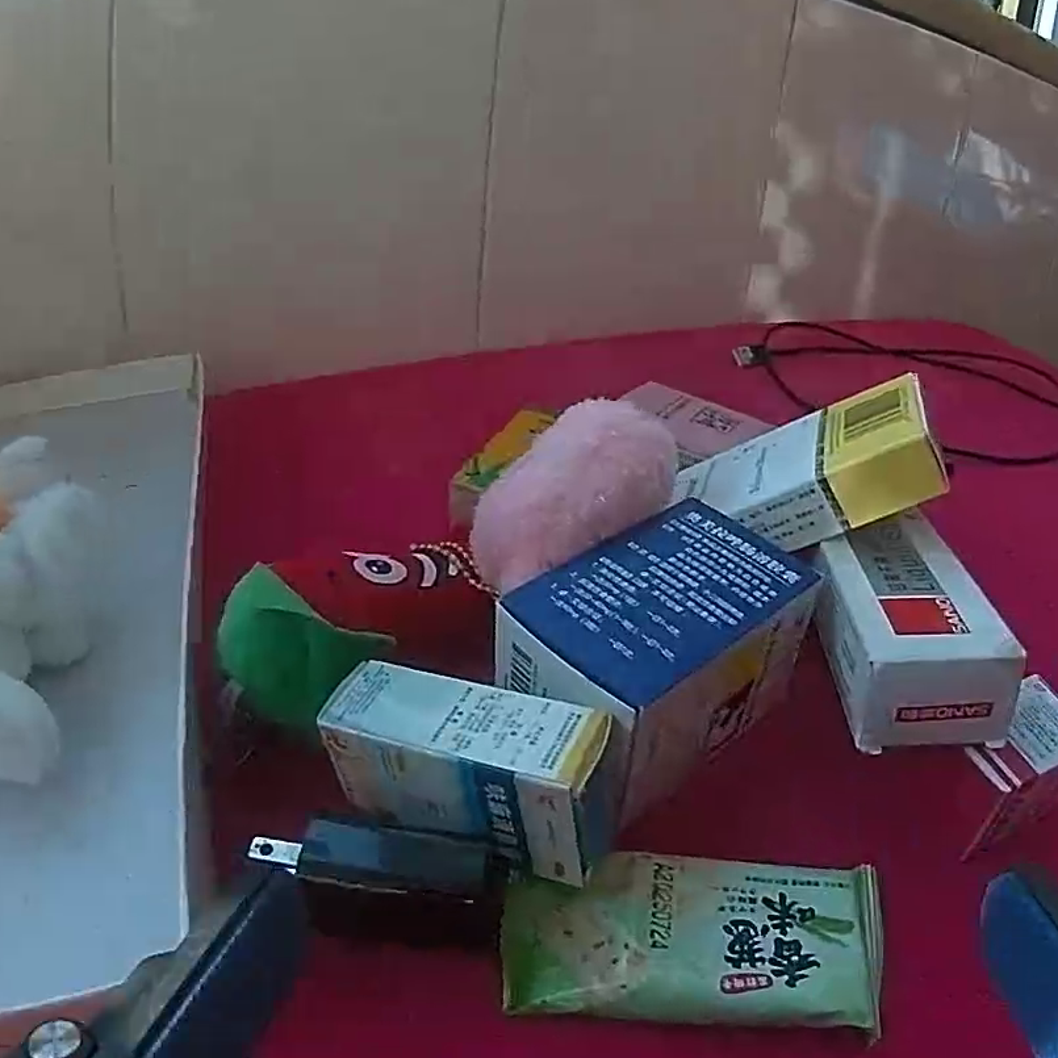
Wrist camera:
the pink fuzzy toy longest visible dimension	2.6 inches
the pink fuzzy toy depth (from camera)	8.8 inches
